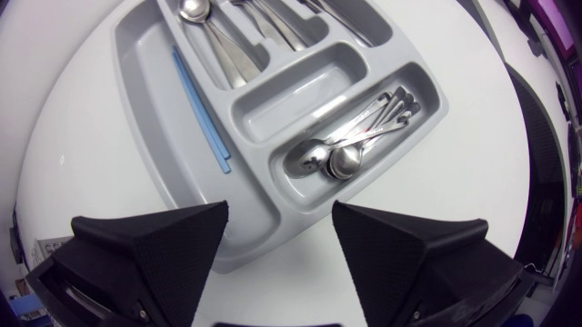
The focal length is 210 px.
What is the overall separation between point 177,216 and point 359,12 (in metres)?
0.256

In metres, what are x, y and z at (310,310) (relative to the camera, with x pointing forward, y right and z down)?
(0.174, 0.030, 0.169)

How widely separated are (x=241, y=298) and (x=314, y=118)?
7.78 inches

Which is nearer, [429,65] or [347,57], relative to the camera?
[347,57]

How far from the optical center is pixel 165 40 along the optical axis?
0.753ft

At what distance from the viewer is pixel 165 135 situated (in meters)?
0.202

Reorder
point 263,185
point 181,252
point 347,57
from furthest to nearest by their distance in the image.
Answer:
point 347,57, point 263,185, point 181,252

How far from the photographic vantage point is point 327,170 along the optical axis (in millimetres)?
176

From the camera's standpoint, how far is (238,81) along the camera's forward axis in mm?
208

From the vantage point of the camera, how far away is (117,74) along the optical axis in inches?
6.53

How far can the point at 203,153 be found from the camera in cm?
20.1

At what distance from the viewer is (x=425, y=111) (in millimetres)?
188

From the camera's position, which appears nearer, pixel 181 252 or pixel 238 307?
pixel 181 252

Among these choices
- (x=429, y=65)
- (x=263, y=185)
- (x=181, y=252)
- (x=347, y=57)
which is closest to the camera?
(x=181, y=252)

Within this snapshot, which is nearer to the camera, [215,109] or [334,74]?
[215,109]

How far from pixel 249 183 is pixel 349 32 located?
206 mm

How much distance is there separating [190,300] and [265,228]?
0.124 m

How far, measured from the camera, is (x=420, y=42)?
20.7cm

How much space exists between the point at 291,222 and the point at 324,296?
0.341 feet

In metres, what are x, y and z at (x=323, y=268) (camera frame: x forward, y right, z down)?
(0.180, 0.040, 0.115)

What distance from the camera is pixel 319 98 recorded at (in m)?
0.193

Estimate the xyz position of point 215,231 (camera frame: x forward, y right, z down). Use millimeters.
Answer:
(96, -34, 40)

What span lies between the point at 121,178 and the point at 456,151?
1.383 feet
